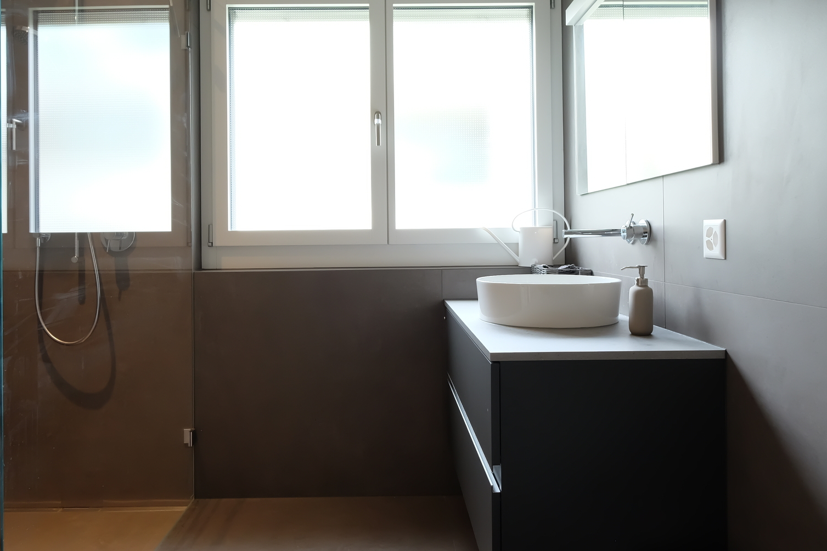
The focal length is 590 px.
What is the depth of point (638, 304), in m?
1.485
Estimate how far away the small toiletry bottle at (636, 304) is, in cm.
151.7
